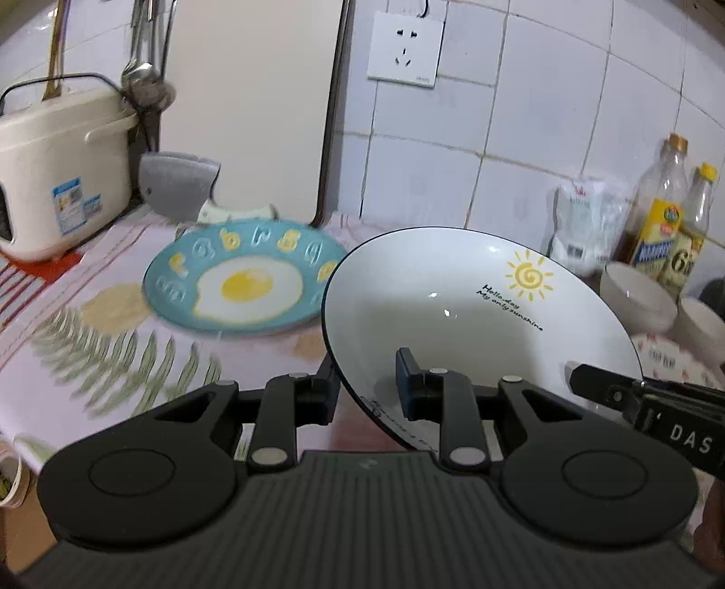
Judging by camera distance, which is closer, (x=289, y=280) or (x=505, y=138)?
(x=289, y=280)

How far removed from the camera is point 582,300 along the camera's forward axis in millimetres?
211

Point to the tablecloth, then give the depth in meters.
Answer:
(104, 326), 0.243 meters

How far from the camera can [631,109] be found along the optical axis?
312 mm

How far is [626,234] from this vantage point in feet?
1.307

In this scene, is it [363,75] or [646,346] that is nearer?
[646,346]

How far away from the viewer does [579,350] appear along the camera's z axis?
0.629 ft

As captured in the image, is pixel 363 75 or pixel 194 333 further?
pixel 363 75

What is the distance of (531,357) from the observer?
0.668 feet

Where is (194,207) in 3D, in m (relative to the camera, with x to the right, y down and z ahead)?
(-0.237, -0.108, 0.419)

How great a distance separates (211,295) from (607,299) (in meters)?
0.422

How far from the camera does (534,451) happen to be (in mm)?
58

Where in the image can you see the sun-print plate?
(458, 313)

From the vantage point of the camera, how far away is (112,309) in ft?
0.859

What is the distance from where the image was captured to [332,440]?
0.199 meters

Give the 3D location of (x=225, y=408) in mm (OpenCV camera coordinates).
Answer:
(-37, 32, 80)

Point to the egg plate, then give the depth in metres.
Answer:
[245, 283], 0.319 metres

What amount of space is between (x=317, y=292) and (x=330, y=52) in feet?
0.936

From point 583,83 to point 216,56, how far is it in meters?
0.486

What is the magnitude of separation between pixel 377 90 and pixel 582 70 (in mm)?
280
